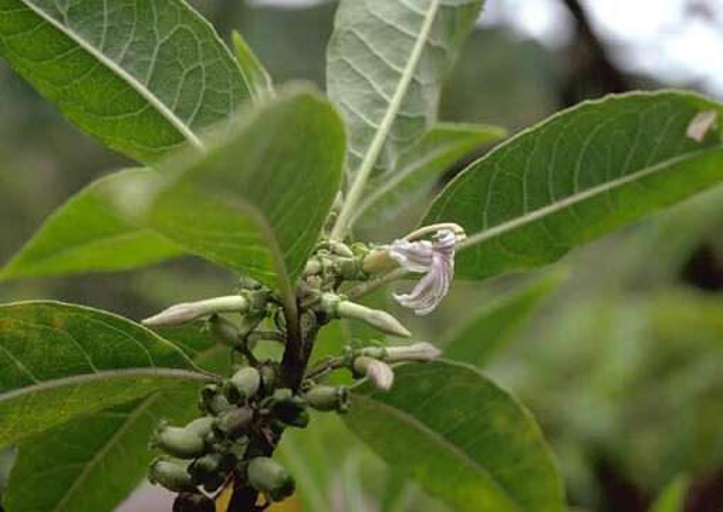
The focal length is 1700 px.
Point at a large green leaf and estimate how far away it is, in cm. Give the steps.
Pixel: (250, 189)
Opposite edges: (159, 232), (341, 147)
Size in the image = √((341 - 159)² + (232 - 147)²) = 201 px
Real size ≈ 2.7 cm
Distance from the camera = focal length · real size / size in the image = 1700 · 2.7 / 201 = 22.8 cm
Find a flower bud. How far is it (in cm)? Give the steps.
Pixel: (196, 310)
Opposite edges: (142, 322), (247, 300)
Size in the image = √((247 - 142)² + (322 - 300)²) = 107 px
Real size ≈ 1.7 cm
Distance from the camera = focal length · real size / size in the image = 1700 · 1.7 / 107 = 27.0 cm
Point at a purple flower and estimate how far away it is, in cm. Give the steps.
Pixel: (429, 266)
Opposite edges: (419, 313), (438, 231)
Size in the image = √((438 - 419)² + (313 - 231)²) = 84 px
Real size ≈ 1.4 cm
Distance from the camera = focal length · real size / size in the image = 1700 · 1.4 / 84 = 28.3 cm
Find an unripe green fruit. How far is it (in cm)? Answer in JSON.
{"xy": [178, 443], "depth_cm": 26.2}
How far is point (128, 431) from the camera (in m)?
0.315
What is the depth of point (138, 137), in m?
0.299
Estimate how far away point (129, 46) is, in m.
0.296
